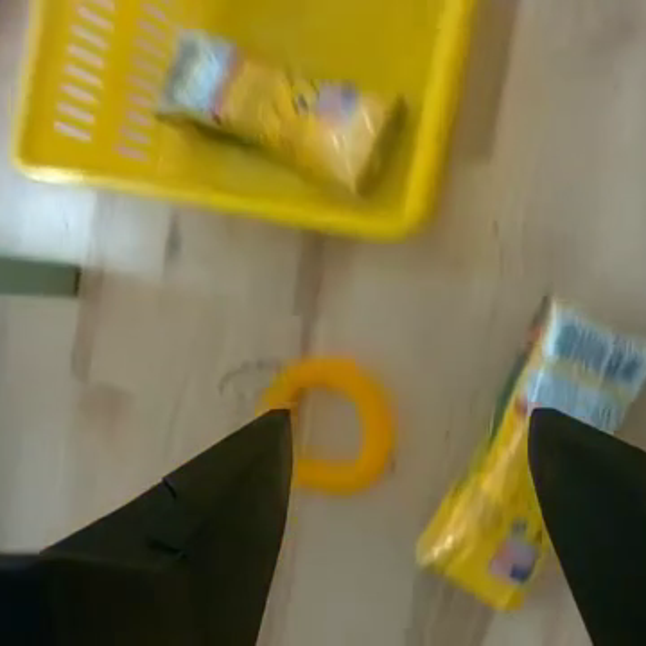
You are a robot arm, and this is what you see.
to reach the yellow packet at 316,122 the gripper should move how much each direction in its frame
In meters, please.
0.02 metres to the left, then 0.05 metres up, then 0.11 metres forward.

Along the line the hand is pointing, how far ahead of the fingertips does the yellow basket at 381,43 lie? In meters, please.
0.13 metres.

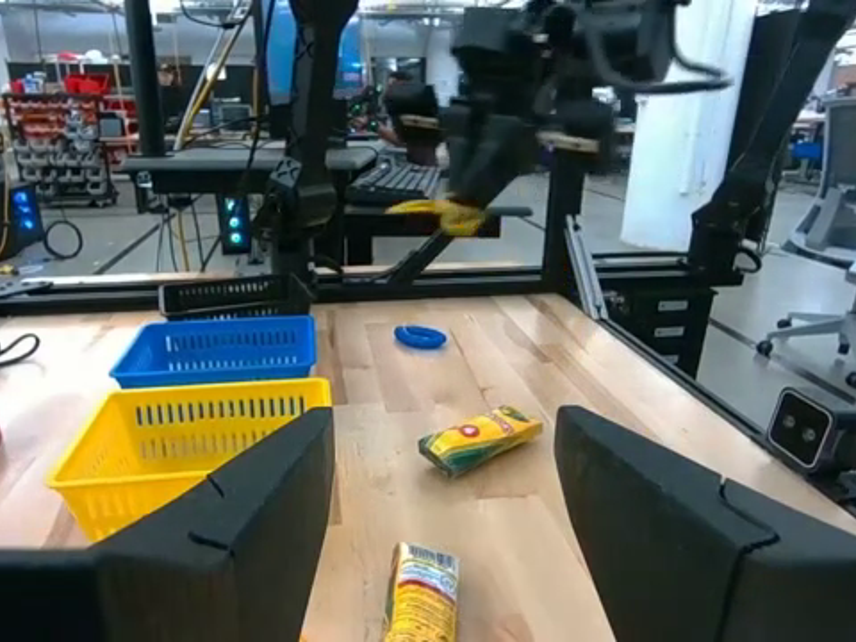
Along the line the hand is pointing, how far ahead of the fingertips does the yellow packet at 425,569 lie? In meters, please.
0.13 metres.

